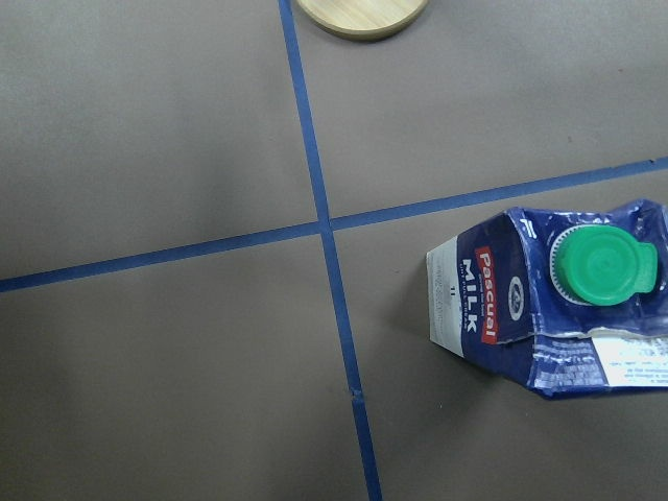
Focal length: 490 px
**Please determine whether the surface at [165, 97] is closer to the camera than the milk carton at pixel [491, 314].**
No

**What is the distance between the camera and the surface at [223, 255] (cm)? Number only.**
38.5

